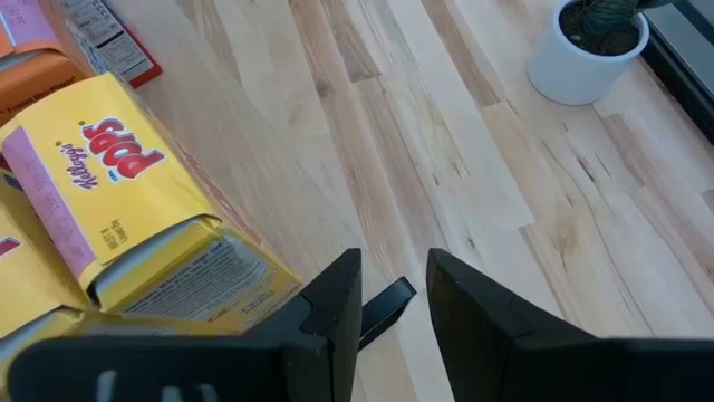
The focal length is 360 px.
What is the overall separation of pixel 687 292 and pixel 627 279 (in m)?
0.06

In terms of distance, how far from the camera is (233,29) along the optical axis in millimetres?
496

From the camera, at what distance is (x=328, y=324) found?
6.3 centimetres

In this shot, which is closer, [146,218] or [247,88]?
[146,218]

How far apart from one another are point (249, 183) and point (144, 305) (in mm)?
136

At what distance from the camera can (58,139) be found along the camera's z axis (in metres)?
0.10

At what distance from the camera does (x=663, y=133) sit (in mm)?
423

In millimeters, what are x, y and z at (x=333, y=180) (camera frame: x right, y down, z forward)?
(-32, -27, 404)

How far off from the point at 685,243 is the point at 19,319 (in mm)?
509

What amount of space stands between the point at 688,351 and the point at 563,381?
0.01 meters

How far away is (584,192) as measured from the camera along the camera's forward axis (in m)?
0.40

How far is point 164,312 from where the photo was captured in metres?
0.12

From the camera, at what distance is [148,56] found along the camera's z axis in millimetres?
266

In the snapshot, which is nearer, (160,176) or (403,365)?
(160,176)

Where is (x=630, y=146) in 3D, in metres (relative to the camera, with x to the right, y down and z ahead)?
(0.311, -0.067, 0.416)

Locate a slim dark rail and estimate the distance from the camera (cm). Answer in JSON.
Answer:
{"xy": [385, 307], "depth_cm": 17.7}

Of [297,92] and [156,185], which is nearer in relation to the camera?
[156,185]

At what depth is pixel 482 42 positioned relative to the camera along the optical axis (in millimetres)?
477
